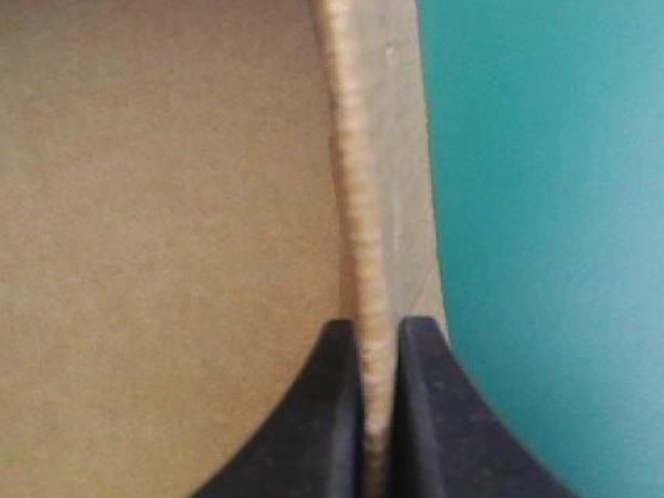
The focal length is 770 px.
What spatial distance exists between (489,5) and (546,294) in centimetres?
20.4

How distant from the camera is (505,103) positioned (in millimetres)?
470

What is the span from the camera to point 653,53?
17.51 inches

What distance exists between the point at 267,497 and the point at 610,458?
346 mm

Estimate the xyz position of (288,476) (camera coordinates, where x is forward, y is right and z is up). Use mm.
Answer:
(79, -4, -22)

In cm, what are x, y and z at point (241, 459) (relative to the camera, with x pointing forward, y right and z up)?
(8.2, -0.9, -2.1)

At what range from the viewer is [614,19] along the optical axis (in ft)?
1.516

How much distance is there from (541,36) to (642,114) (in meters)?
0.086

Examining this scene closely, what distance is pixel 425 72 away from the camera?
0.498m

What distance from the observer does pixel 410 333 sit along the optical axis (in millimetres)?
112

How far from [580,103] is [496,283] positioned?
0.400ft

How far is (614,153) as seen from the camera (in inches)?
17.02

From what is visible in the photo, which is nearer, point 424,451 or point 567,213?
point 424,451

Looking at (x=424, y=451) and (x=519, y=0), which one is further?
(x=519, y=0)

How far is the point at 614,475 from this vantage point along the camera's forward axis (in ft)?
1.241

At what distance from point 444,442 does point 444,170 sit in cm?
39.4

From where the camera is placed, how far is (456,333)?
0.431 m

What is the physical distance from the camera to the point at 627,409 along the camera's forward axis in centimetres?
38.6

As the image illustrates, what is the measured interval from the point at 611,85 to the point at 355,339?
1.284 ft

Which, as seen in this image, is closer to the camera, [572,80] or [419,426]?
[419,426]

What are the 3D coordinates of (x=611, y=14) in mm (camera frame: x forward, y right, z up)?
(464, 175, 146)
